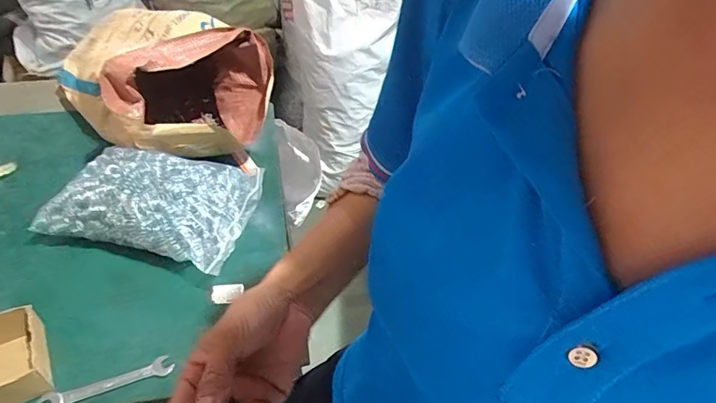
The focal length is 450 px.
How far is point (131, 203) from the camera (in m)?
0.603
